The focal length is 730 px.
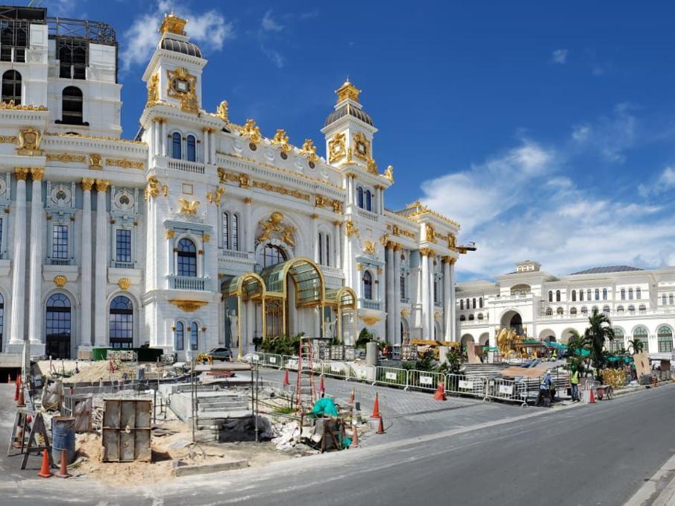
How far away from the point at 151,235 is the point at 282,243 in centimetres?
1202

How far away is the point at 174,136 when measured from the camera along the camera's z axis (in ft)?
164

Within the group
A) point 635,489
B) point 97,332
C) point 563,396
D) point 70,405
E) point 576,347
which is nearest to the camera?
point 635,489

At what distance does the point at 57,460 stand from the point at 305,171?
44204 millimetres

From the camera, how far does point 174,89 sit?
50751 mm

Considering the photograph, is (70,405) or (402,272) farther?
(402,272)

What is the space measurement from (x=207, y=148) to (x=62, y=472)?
3711cm

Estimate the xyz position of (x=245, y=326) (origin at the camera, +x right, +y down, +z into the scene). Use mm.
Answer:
(-6682, 5321, 52693)

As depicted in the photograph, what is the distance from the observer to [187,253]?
161 ft

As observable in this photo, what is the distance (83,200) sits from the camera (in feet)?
160

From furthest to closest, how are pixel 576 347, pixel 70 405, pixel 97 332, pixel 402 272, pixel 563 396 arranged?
pixel 402 272 > pixel 576 347 > pixel 97 332 > pixel 563 396 > pixel 70 405

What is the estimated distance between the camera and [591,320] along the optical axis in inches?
2172

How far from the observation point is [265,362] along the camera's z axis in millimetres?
44474

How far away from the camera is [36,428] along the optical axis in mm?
17384

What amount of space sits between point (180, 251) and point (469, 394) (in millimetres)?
23355

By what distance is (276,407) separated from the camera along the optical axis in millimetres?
26159

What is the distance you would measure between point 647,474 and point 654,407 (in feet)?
56.6

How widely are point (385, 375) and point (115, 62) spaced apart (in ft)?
120

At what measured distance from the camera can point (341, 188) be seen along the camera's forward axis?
201ft

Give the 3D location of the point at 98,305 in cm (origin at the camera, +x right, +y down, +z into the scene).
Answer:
(-1572, 348, 4738)

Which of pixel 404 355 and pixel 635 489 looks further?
pixel 404 355

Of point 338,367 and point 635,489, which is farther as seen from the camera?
point 338,367

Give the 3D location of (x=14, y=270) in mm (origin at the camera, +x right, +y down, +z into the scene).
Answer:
(-20393, 1131, 45501)
